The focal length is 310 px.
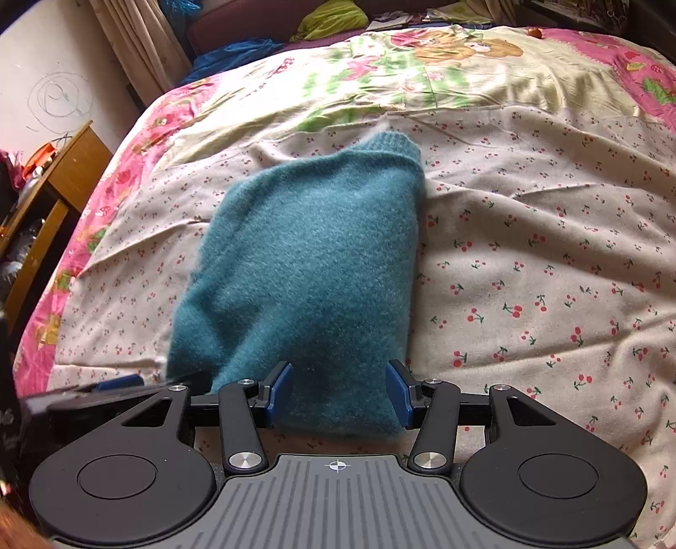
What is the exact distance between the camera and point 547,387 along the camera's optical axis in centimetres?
20.0

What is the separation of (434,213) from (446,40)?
64.4cm

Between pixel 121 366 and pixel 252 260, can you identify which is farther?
pixel 121 366

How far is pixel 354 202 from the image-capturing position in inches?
10.33

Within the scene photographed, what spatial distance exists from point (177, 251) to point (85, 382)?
0.798 feet

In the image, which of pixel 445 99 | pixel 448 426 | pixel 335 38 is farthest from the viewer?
pixel 335 38

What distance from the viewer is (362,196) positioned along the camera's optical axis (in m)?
0.27

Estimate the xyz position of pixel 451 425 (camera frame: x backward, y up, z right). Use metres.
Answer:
(-0.070, -0.033, 0.028)

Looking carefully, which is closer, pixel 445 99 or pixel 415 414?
pixel 415 414

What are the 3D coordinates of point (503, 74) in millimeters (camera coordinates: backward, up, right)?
(-413, 395, 299)

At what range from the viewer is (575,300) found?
22.7 centimetres

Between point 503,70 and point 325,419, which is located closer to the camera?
point 325,419

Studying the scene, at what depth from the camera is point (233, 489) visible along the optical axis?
4.8cm

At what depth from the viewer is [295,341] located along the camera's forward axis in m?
0.21

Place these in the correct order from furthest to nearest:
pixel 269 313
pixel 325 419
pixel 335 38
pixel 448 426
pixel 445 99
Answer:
pixel 335 38 > pixel 445 99 > pixel 269 313 > pixel 325 419 > pixel 448 426

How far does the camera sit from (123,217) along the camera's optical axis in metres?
0.46

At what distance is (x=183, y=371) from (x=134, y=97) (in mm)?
2363

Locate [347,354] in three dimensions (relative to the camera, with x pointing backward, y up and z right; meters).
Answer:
(-0.195, -0.039, 0.006)

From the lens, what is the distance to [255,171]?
0.44 metres

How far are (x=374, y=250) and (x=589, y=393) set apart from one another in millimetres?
212

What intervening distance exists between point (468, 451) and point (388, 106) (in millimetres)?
451

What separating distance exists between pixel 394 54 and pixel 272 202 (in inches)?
23.00

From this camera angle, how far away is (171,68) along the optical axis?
142.4 centimetres
